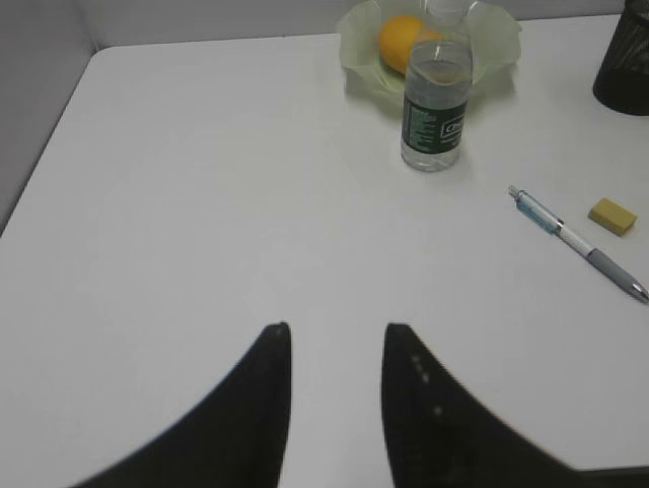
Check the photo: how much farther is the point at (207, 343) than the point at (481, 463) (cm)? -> 32.2
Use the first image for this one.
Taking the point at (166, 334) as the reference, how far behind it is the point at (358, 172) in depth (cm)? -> 11.1
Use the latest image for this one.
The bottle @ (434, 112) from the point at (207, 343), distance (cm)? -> 27.6
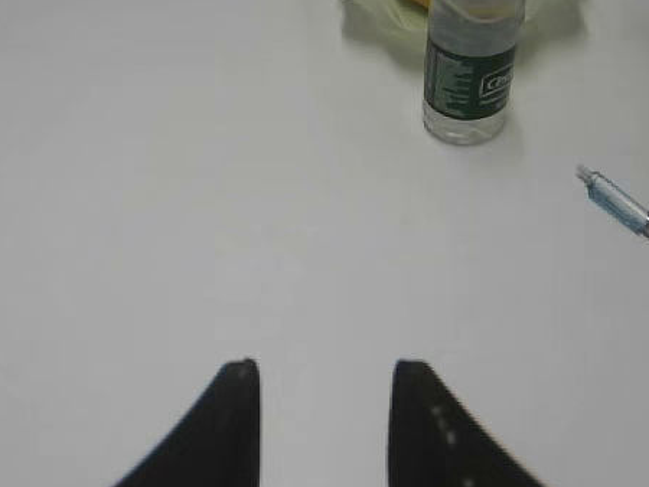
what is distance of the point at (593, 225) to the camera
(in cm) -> 45.1
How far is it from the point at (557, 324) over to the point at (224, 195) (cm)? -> 22.7
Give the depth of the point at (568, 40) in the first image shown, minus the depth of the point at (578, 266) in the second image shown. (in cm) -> 21.5
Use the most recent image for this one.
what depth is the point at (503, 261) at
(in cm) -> 43.6
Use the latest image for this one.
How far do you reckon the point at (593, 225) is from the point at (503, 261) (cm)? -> 6.6
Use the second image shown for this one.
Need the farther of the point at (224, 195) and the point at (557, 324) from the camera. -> point at (224, 195)
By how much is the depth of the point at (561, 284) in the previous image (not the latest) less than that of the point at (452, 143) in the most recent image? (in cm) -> 9.4
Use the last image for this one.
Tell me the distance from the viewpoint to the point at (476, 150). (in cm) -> 49.8
